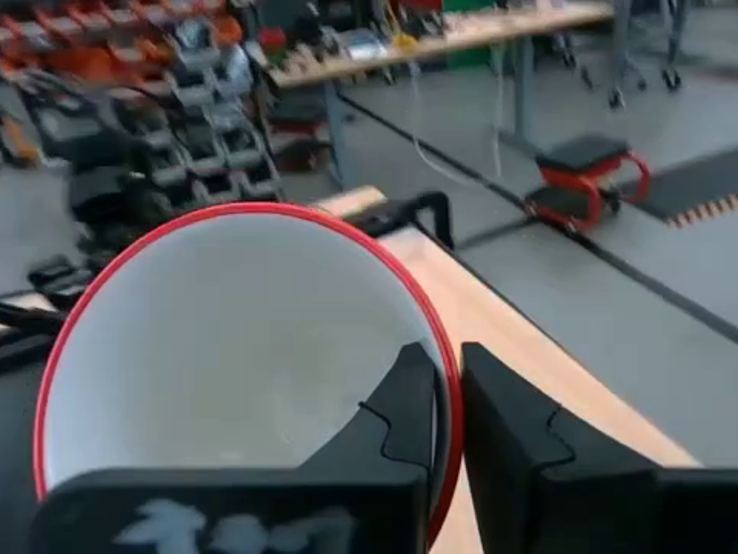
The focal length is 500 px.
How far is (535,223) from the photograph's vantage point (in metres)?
2.290

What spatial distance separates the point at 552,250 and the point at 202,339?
2.142 metres

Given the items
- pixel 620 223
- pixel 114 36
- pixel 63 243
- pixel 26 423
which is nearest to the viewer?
pixel 26 423

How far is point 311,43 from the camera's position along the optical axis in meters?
2.599

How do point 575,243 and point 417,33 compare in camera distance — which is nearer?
point 575,243

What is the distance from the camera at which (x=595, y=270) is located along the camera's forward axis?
1.951 meters

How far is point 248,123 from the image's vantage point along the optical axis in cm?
228.6

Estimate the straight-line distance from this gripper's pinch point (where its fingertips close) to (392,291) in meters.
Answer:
0.019

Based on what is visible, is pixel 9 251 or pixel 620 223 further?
pixel 9 251

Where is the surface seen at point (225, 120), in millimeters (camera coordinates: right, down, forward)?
(-619, -675, 2191)

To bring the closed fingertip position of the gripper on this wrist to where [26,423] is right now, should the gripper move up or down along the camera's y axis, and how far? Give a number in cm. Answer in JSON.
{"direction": "down", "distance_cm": 14.7}

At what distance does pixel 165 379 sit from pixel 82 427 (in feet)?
0.067

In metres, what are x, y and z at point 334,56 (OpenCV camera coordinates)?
(-0.163, -1.059, 2.405)

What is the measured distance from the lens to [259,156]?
2281mm

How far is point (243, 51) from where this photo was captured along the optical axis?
7.227 ft

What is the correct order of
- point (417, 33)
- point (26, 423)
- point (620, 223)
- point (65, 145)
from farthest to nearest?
point (417, 33), point (620, 223), point (26, 423), point (65, 145)

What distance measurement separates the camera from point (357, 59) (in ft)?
7.541

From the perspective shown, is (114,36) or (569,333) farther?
(114,36)

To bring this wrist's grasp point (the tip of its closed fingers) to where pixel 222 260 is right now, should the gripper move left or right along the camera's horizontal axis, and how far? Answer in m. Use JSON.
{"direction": "left", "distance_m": 0.052}

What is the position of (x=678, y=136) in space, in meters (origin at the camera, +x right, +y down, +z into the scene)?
(1.806, -0.820, 2.799)

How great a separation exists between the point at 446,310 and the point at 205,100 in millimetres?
2022

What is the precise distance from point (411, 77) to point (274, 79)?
2291mm

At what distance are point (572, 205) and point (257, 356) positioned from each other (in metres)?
2.312

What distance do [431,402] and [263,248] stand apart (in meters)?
0.063

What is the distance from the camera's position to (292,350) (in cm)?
13.3

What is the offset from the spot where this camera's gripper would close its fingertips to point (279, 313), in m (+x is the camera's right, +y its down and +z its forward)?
(-0.039, -0.010, 0.022)

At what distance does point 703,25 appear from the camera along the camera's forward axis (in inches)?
149.15
